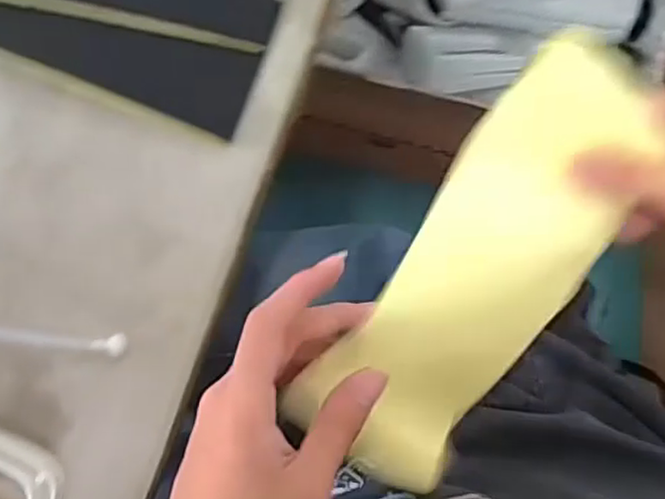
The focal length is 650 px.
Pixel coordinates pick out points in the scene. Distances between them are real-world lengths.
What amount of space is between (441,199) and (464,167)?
2.1 cm

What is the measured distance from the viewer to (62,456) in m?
0.384

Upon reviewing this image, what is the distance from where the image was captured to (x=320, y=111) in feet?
2.928

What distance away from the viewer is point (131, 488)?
389 millimetres

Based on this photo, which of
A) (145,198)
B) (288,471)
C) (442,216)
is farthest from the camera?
(145,198)

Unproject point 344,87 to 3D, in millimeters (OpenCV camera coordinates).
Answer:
(8, -205, 891)

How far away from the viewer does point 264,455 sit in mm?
268

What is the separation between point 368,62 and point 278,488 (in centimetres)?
72.6

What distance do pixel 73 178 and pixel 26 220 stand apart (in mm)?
41

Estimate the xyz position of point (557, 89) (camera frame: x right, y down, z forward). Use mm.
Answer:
(112, -79, 373)

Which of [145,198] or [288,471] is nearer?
[288,471]

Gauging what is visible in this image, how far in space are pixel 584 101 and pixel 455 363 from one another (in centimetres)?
15.4

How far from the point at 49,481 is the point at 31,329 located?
97mm

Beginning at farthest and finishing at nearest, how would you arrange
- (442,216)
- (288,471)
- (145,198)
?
(145,198), (442,216), (288,471)

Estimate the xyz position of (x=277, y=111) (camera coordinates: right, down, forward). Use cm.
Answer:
(-3.7, -8.4, 42.0)

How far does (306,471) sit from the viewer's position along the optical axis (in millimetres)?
281

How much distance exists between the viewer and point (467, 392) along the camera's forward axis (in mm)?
375

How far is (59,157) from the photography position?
0.402 m

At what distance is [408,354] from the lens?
35.4 centimetres

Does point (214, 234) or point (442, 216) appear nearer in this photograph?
point (442, 216)

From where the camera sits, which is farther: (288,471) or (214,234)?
(214,234)

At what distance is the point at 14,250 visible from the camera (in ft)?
1.290

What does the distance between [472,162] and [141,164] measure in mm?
194
